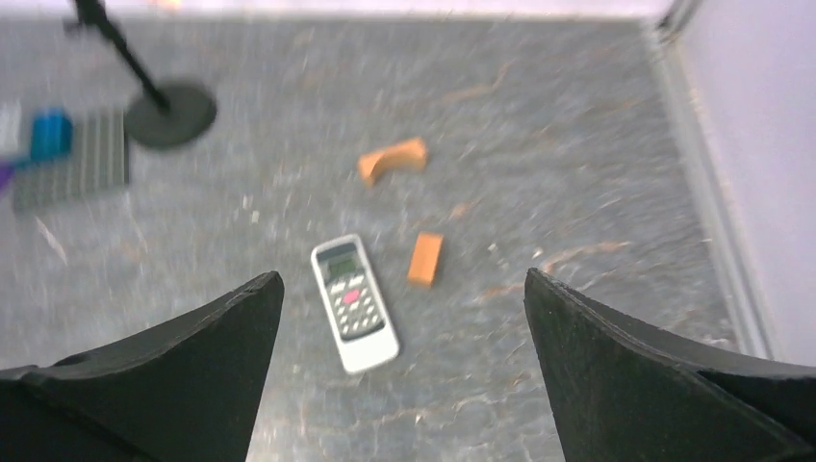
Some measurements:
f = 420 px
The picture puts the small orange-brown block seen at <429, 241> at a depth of 43 cm.
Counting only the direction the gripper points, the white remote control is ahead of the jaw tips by 10 cm.
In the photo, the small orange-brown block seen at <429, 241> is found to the right of the gripper.
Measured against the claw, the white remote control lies left.
